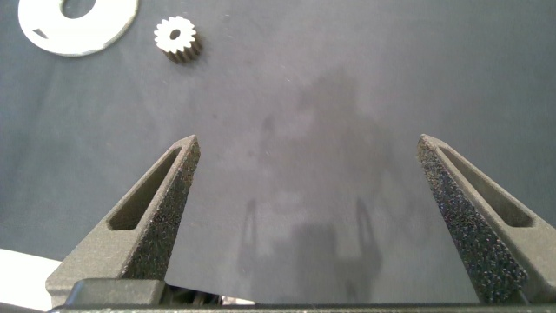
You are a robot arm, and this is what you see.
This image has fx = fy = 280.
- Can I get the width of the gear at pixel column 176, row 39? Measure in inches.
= 1.6
